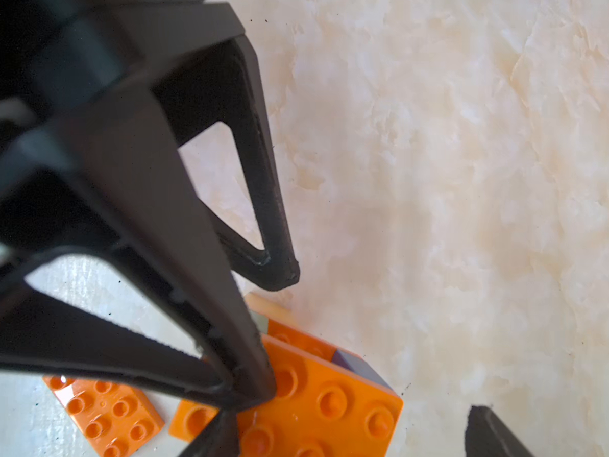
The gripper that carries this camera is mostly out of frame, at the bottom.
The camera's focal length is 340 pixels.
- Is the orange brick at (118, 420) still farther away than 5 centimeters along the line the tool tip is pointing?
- yes
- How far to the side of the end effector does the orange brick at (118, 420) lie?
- Roughly 136 millimeters to the left for the orange brick at (118, 420).
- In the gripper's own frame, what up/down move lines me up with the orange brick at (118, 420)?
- The gripper's vertical error to the orange brick at (118, 420), expressed in its own frame, is 91 millimeters down.
